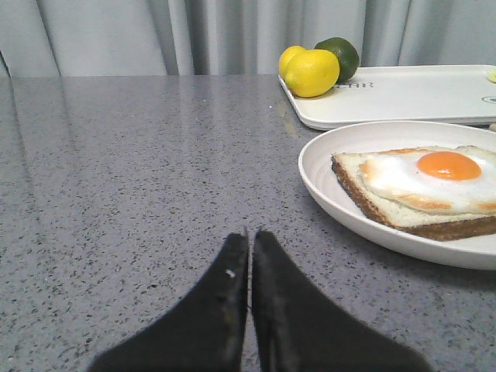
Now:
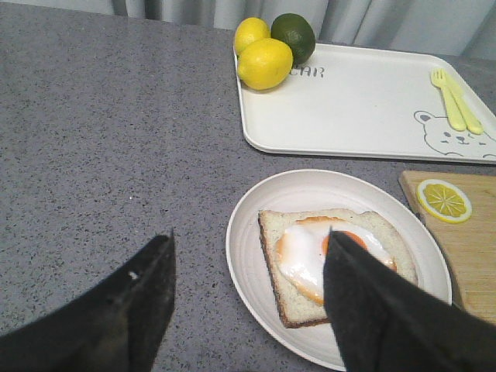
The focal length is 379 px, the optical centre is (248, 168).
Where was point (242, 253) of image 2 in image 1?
[319, 190]
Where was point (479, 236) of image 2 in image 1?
out of view
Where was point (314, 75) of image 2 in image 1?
[363, 86]
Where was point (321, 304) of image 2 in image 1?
[432, 209]
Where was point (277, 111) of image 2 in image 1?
[331, 107]
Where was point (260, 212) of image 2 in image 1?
[333, 155]
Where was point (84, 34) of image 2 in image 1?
[141, 87]
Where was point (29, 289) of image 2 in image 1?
[80, 232]
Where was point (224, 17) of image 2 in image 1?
[267, 67]
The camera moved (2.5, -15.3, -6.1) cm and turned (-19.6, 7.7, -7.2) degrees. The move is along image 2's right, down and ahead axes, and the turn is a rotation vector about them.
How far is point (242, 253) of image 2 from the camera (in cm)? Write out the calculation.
In image 1: (319, 190)
Lens distortion: small
Corrected for the turn = (319, 190) rotated by (19.6, -7.7, 7.2) degrees = (273, 64)
Shift in y = 64 - 253 = -189 px
Pixels from centre = 64 - 168 = -104 px
Depth = (focal length * move down - pixels from centre * move ahead) / shift = (379 * (-15.3) - (-104) * (-6.1)) / (-189) = (-5798.7 - 634.4) / (-189) = -6433.1 / (-189) = 34.0 cm
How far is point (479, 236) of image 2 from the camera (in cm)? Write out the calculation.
In image 1: out of view, so can't triangulate
Estimated depth: about 38.8 cm
